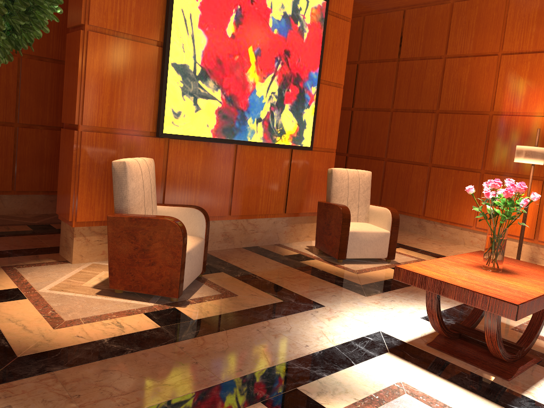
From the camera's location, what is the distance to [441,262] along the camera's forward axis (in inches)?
122

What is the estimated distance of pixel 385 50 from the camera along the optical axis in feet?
25.2

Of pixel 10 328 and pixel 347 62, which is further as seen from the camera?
pixel 347 62

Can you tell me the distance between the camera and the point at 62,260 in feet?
13.3

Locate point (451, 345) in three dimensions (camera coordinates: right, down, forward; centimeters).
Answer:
(115, 103, 303)

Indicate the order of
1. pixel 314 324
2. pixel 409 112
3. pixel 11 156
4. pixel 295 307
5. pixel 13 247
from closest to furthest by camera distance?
pixel 314 324, pixel 295 307, pixel 13 247, pixel 11 156, pixel 409 112

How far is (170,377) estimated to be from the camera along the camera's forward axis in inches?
91.9

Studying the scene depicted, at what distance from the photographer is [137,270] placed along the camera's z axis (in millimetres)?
3316

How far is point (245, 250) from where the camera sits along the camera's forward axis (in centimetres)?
506

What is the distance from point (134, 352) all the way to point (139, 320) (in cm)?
44

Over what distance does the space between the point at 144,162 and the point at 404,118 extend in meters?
4.94

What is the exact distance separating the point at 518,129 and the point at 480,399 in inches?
184

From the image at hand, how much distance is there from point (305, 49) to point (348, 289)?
270cm

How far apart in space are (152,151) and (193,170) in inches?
18.8

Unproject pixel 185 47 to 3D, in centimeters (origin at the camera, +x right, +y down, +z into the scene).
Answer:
(-79, -125, 426)

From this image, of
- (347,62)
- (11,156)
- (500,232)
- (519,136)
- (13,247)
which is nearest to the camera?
(500,232)

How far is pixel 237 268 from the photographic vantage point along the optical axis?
435 centimetres

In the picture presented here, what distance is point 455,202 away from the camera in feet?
22.3

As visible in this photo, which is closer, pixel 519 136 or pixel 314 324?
pixel 314 324

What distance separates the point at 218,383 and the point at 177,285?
3.55 ft

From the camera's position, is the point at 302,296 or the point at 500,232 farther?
the point at 302,296

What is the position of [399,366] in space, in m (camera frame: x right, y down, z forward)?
(0.73, 1.05, 2.72)

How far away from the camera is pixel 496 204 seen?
9.41 ft
